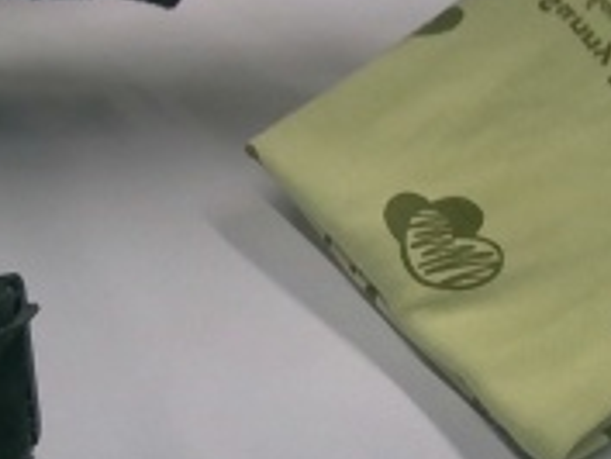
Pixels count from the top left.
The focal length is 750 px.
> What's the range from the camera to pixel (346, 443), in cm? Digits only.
16
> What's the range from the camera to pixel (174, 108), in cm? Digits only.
29
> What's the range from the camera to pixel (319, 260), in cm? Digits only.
22
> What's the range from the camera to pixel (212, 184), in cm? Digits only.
25
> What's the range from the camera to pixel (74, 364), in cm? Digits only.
19
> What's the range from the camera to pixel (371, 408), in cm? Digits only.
17
